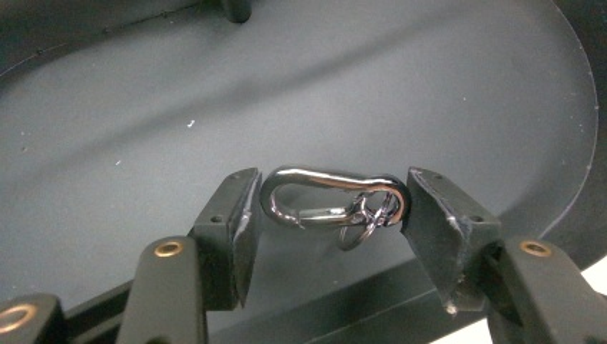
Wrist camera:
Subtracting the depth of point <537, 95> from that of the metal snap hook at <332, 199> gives -0.025 metres.
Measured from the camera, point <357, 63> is 0.138 metres away.
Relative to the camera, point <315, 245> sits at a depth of 0.130 metres.
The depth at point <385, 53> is 0.139 metres.
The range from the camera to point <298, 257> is 0.129 metres.
